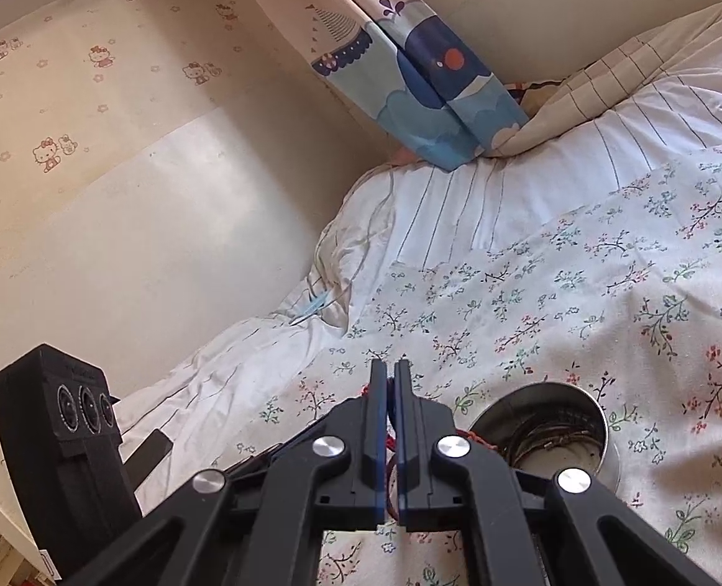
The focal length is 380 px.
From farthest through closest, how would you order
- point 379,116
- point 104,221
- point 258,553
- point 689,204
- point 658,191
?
1. point 379,116
2. point 104,221
3. point 658,191
4. point 689,204
5. point 258,553

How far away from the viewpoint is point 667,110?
0.40 meters

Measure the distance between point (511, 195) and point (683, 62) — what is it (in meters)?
0.45

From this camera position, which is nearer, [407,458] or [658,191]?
[407,458]

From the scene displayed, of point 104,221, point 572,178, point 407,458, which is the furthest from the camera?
point 104,221

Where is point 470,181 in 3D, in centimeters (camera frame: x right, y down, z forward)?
(24.0, -24.6, 79.6)

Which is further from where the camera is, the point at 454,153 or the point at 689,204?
the point at 454,153

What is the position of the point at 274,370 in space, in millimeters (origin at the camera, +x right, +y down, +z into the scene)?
(-133, 120, 572)

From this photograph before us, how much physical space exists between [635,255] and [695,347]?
14.6 cm

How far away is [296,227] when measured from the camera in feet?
3.38

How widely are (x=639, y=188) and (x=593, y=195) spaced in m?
0.09

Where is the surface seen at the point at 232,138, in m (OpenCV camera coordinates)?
(-0.375, -0.437, 0.987)

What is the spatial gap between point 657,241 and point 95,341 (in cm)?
96.9

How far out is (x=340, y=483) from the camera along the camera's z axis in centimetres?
7.4

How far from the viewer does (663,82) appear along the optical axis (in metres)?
0.43

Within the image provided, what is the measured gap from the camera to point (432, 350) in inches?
18.16

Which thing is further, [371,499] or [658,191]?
[658,191]

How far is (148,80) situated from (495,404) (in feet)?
3.89

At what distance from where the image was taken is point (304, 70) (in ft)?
3.83

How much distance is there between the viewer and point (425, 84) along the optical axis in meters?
0.82

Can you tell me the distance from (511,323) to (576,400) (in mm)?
173

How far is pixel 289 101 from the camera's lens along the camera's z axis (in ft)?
3.71

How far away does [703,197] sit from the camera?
0.25 m
